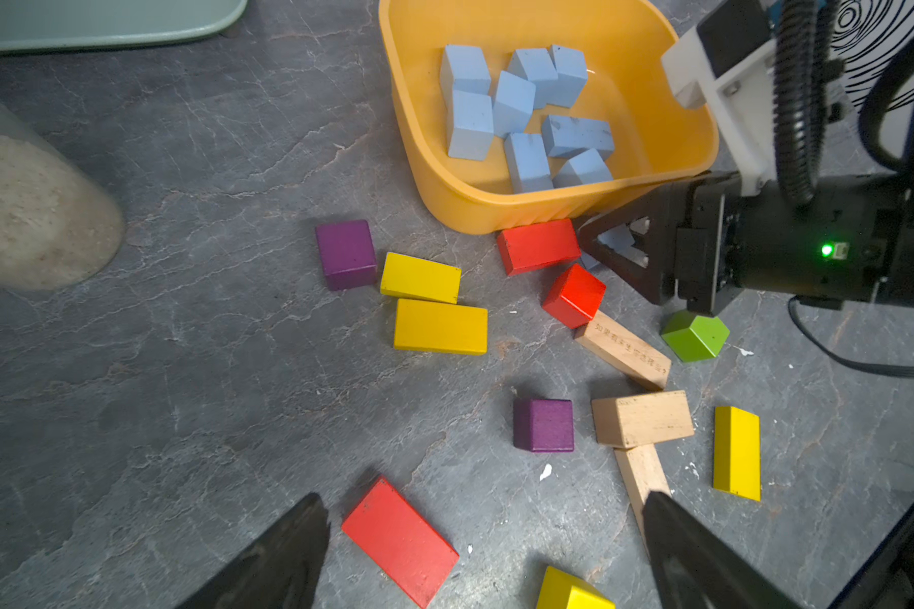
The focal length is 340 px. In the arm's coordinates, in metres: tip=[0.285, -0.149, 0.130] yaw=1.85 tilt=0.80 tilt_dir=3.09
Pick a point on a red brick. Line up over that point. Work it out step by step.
Red brick: pixel (401, 537)
Spot straight below the gripper: (422, 451)
Offset right in the image ≈ -0.012 m
Offset up in the image ≈ -0.038 m
Image right, in the arm's axes = (cos(yaw), sin(yaw)) = (cos(1.85), sin(1.85)) = (-0.276, 0.961)
Image up, in the arm's axes = (-sin(yaw), cos(yaw)) = (-0.961, -0.276)
Move = offset right · image right + offset up · image up = -0.012 · (-0.276, 0.961) + (-0.038) · (-0.961, -0.276) = (0.040, -0.001) m
Target = tip + move = (0.285, -0.149) + (0.040, -0.001) = (0.325, -0.150) m
Distance to move = √(0.040² + (-0.001)²) = 0.040 m
Lined up before the move (within 0.02 m)? 0.040 ≥ 0.02, so no
